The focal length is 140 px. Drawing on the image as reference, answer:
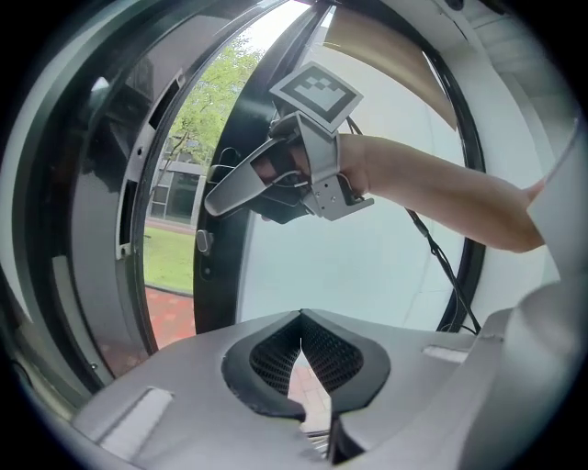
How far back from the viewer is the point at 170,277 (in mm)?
1592

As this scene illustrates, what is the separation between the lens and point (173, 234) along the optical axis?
12.635 feet

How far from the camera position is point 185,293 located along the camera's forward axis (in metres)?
1.387

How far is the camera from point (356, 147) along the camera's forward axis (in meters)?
0.140
